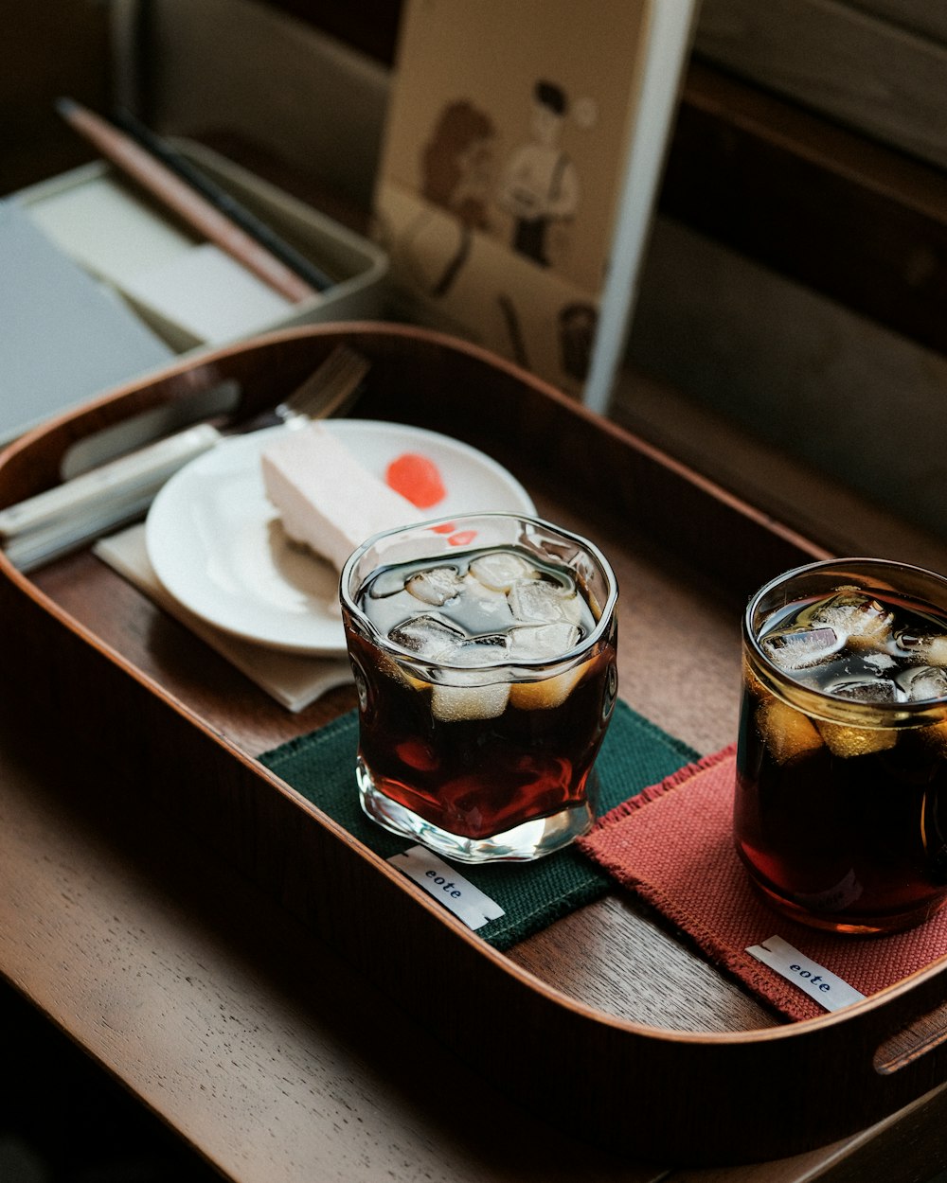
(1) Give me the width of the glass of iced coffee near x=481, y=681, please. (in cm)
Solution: About 8.1 cm across.
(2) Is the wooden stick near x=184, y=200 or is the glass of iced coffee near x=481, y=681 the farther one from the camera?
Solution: The wooden stick is deeper.
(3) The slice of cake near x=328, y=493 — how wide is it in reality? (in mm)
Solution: I'd say 37 mm.
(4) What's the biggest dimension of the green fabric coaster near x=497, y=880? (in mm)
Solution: around 142 mm
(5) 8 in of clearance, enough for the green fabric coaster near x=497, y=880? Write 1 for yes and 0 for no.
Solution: 1
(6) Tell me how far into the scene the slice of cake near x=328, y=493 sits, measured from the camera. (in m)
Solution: The depth is 0.776 m.
